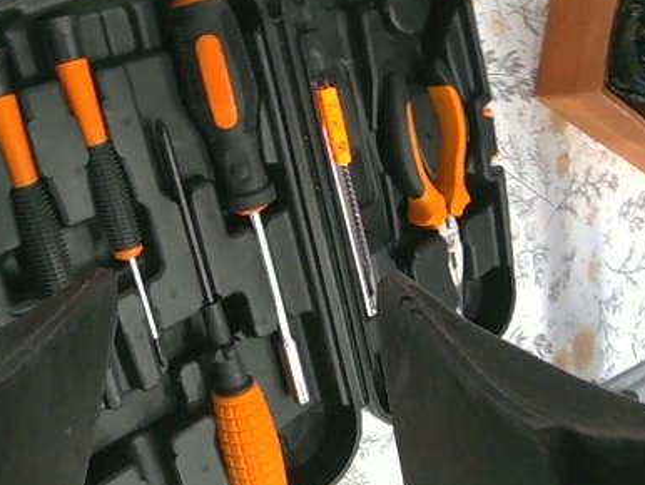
Where is the case at <328, 17> vertically in the frame compared to the ribbed orange handle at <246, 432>, up or down?
(a) up
(b) down
a

The case at <328, 17> stays still: does the gripper need to go right to line up with it?
(a) No
(b) Yes
b

